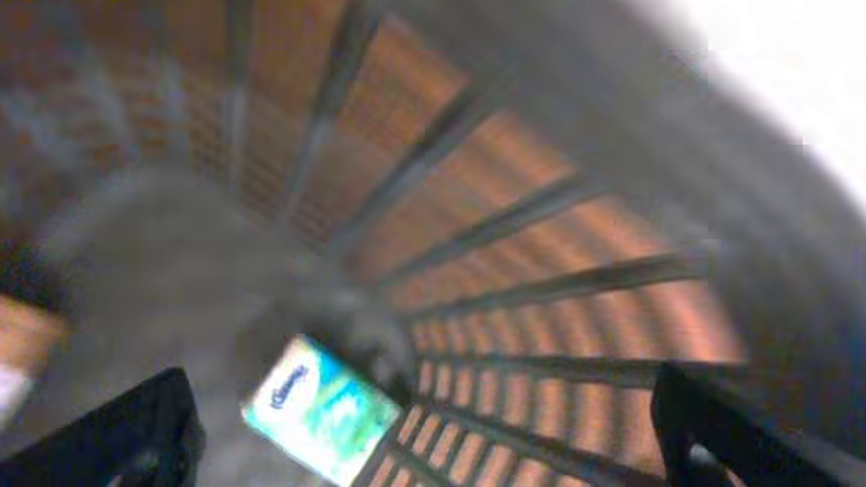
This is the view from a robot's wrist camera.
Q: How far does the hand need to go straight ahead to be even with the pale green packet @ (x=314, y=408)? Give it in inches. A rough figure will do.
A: Around 5 in.
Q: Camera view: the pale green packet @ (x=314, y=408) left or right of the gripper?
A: Left.
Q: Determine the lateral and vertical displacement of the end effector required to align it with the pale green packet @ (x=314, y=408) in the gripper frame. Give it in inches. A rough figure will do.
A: Left 2 in, down 6 in.
